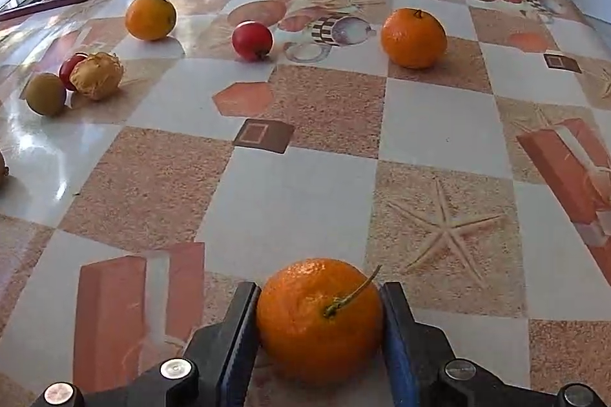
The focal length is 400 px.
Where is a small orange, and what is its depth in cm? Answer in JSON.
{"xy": [318, 311], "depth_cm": 9.8}
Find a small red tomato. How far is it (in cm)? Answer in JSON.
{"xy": [253, 41], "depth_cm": 21.1}
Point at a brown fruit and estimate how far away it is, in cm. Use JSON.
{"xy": [45, 90], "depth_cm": 18.3}
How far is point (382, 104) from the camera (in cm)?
19.6
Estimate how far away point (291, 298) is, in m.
0.101
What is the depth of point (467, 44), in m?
0.242
